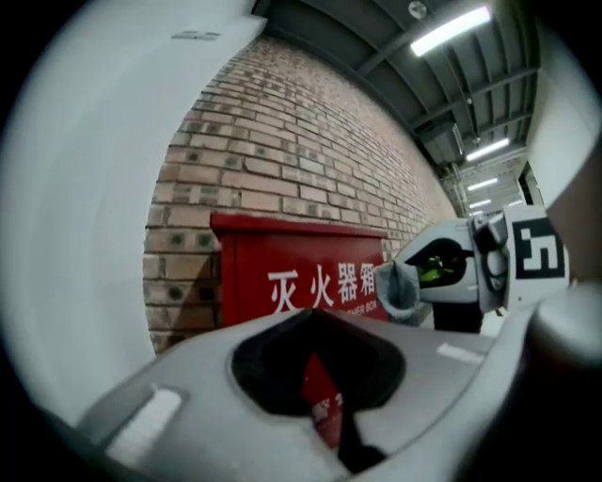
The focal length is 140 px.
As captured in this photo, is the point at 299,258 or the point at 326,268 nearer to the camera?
the point at 299,258

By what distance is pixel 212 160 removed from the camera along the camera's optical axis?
33.2 centimetres

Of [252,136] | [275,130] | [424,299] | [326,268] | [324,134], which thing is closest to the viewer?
[424,299]

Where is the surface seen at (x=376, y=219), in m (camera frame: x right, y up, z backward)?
(0.355, 0.097, -0.676)

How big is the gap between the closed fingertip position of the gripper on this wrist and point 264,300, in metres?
0.086

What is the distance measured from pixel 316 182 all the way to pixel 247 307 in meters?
0.475

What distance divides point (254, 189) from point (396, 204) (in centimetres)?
88.2

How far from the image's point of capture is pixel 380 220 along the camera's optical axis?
27.30 inches

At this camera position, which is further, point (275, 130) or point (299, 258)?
point (275, 130)

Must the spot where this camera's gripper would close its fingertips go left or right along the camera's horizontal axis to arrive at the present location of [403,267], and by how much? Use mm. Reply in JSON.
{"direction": "right", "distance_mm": 92}

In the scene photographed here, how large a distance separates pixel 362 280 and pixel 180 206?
0.452 m

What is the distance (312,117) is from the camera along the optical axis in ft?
1.900

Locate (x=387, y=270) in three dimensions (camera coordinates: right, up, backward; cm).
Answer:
(8.1, -3.2, -13.1)

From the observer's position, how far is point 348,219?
0.564 metres

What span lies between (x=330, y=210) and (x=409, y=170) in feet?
4.456

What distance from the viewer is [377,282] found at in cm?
12.5

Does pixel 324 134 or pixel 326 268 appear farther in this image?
pixel 324 134

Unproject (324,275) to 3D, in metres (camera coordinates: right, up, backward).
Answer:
(0.027, -0.057, -0.218)

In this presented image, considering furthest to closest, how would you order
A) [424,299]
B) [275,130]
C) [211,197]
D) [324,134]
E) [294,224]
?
[324,134] → [275,130] → [211,197] → [294,224] → [424,299]

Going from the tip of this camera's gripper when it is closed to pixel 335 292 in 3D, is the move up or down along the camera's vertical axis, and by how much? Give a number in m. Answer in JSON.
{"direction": "down", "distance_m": 0.035}

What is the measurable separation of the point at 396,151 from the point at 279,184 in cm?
137.6

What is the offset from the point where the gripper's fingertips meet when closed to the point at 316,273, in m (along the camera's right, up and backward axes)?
(0.007, 0.001, -0.102)

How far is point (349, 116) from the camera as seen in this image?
2.555 feet

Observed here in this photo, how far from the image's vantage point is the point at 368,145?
806 mm

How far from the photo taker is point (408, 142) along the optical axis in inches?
64.05

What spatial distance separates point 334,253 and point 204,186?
36.3 cm

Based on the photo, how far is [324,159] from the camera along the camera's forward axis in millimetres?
556
